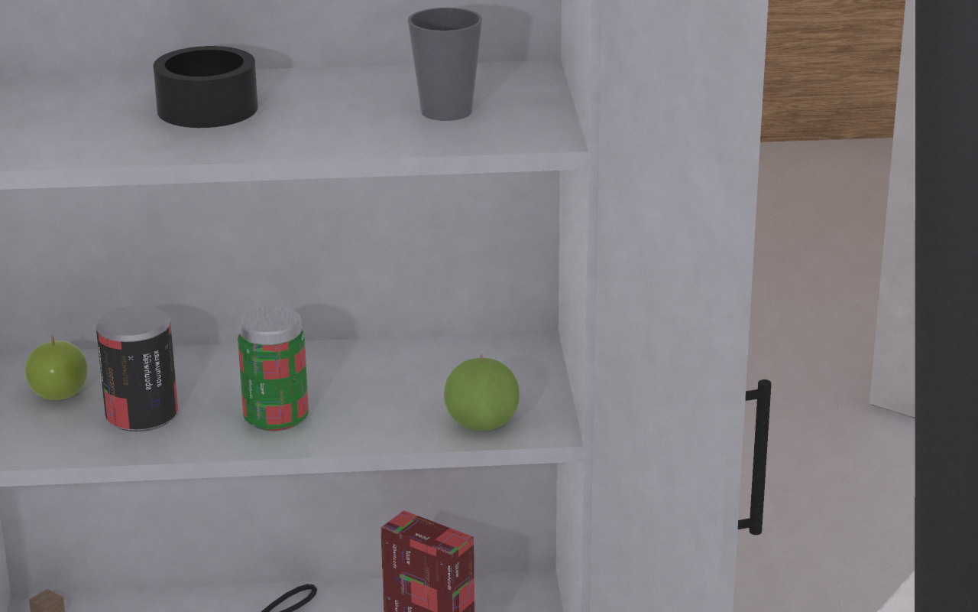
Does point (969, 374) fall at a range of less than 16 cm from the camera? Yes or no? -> No.
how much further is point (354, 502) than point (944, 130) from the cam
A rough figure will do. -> 194 cm.
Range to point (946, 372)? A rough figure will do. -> 39 cm.
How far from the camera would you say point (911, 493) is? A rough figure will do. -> 255 cm.
